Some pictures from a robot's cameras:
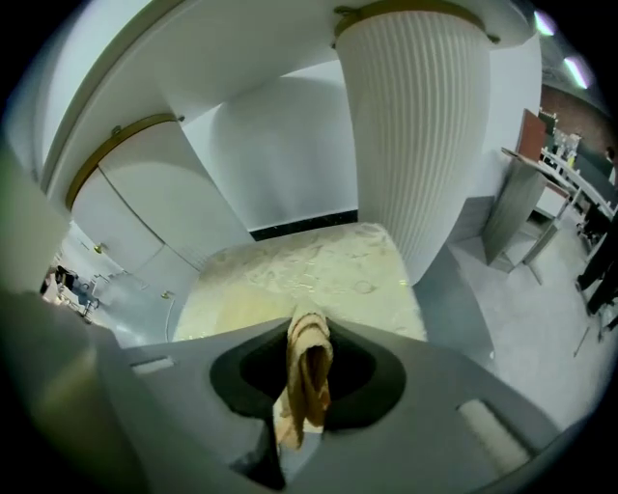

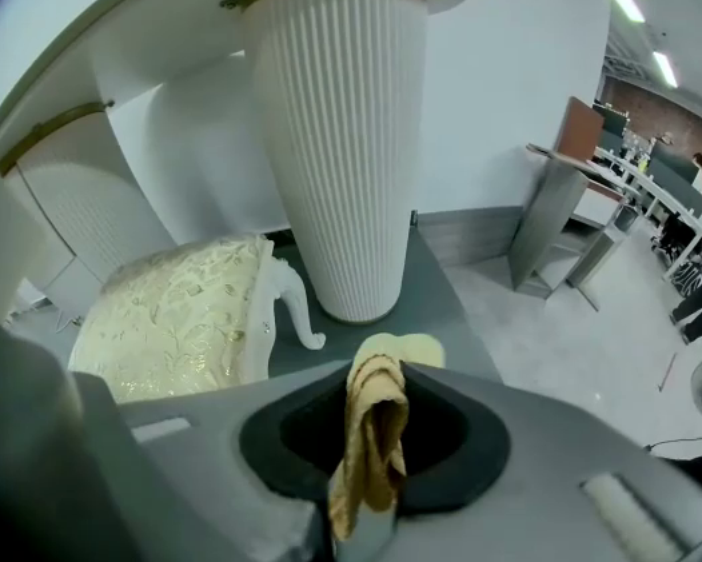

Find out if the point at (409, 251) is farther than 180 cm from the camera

No.

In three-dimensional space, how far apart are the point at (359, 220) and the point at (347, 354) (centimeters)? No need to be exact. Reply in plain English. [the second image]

About 39 cm apart.

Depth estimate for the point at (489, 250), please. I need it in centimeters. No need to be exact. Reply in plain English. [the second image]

106 cm from the camera.

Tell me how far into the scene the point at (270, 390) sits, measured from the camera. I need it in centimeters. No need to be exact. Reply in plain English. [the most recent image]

Looks like 6 cm.

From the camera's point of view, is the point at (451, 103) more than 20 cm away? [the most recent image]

Yes.

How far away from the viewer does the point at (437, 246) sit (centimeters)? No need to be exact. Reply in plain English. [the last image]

Somewhere near 100 cm.

